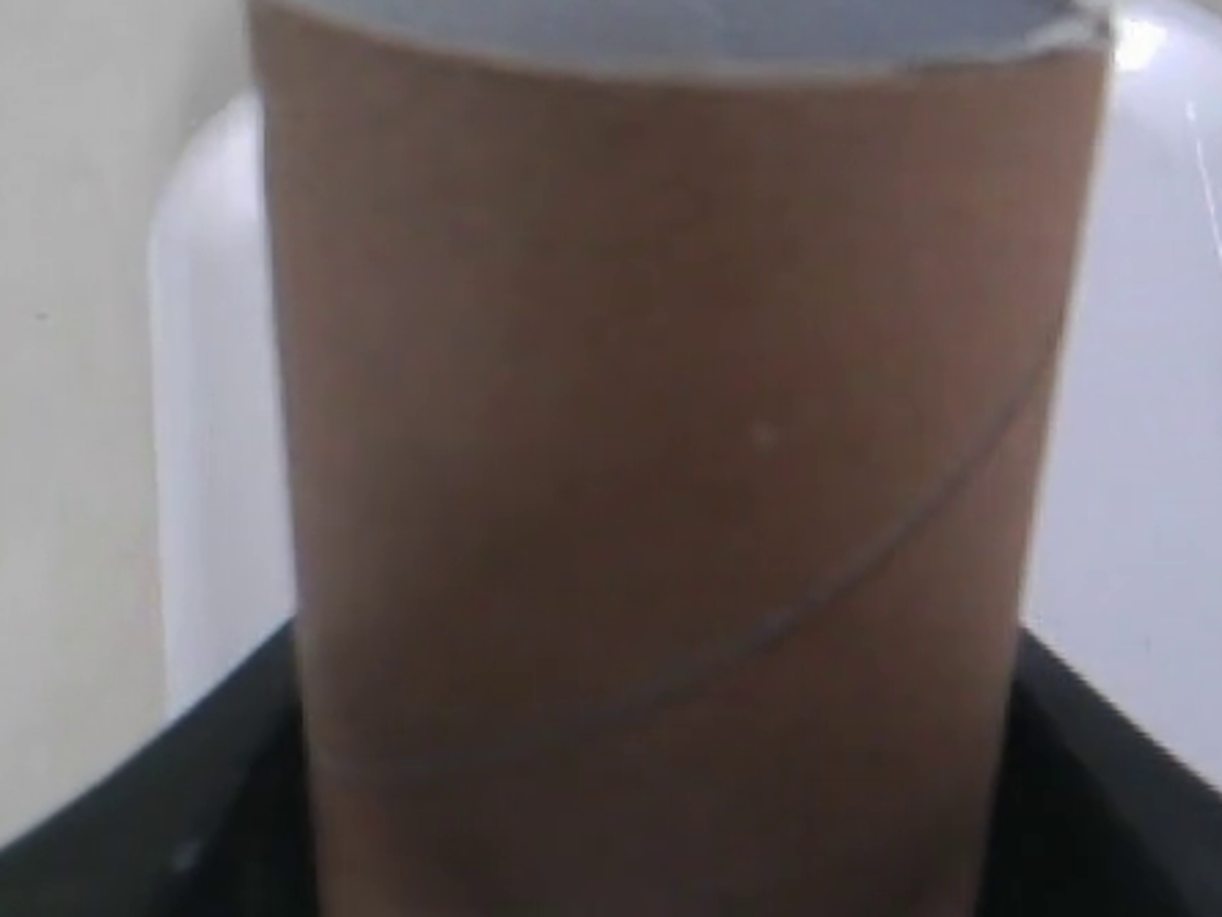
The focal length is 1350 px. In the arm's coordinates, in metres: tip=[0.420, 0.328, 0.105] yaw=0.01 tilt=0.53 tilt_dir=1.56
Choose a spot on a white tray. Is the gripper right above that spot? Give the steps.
White tray: pixel (1209, 571)
Where the gripper would land: (658, 698)
Gap right in the picture: about 0.094 m
Gap up in the picture: about 0.013 m
Picture right, in the arm's axes = (cos(yaw), sin(yaw)) = (cos(0.01), sin(0.01)) = (1.000, 0.010)
Picture up, in the arm's axes = (-sin(yaw), cos(yaw)) = (-0.010, 1.000)
Move = gap right * picture right + gap up * picture up = 0.094 * (1.000, 0.010) + 0.013 * (-0.010, 1.000) = (0.094, 0.014) m
Target = tip + move = (0.420, 0.328) + (0.094, 0.014) = (0.514, 0.342) m
Distance to move = sqrt(0.094^2 + 0.014^2) = 0.095 m
Lined up (within 0.02 m)? 0.095 >= 0.02, so no
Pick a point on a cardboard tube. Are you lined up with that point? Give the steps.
Cardboard tube: pixel (678, 221)
Where the gripper would land: (658, 698)
Gap right in the picture: about -0.001 m
Gap up in the picture: about 0.028 m
Picture right, in the arm's axes = (cos(yaw), sin(yaw)) = (cos(0.01), sin(0.01)) = (1.000, 0.010)
Picture up, in the arm's axes = (-sin(yaw), cos(yaw)) = (-0.010, 1.000)
Move = gap right * picture right + gap up * picture up = -0.001 * (1.000, 0.010) + 0.028 * (-0.010, 1.000) = (-0.001, 0.028) m
Target = tip + move = (0.420, 0.328) + (-0.001, 0.028) = (0.419, 0.356) m
Distance to move = sqrt((-0.001)^2 + 0.028^2) = 0.028 m
Lined up (within 0.02 m)? 0.028 >= 0.02, so no
